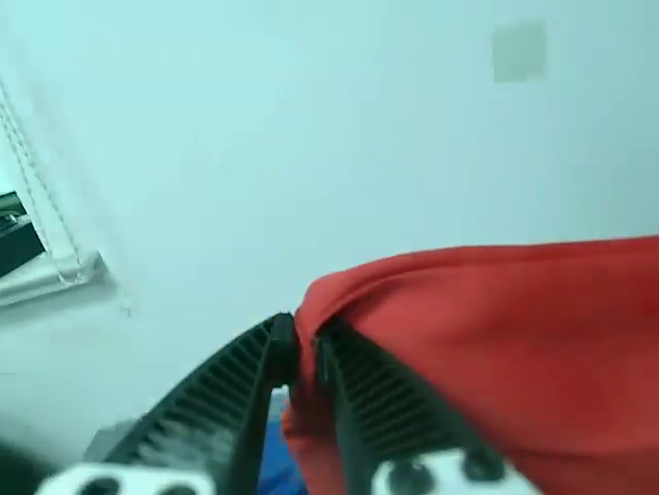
Which is the far one, the spot at column 67, row 241 or the spot at column 88, row 430? Answer: the spot at column 88, row 430
What's the straight distance from the spot at column 161, row 295 over to the spot at column 88, row 430, in metres? Answer: 0.260 m
Tell which is farther away: the spot at column 331, row 351 or the spot at column 161, row 295. Answer: the spot at column 161, row 295
How far is the spot at column 62, row 219 from where the picture was taken, in metres? Answer: 0.573 m
What's the 3D distance the spot at column 62, row 219 to the spot at column 331, row 351, in metres? Answer: 0.565 m
